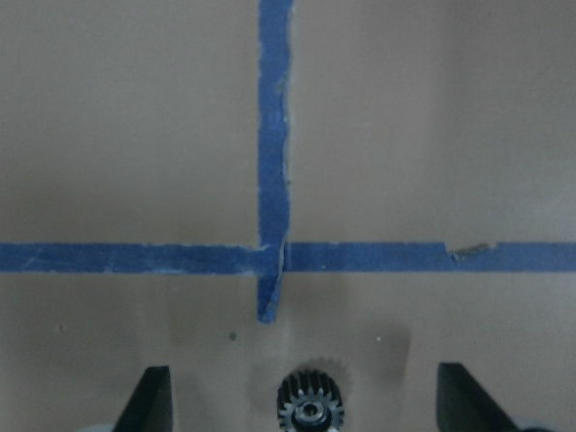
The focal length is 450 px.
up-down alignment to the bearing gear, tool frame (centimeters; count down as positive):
0.8
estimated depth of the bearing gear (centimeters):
15.2
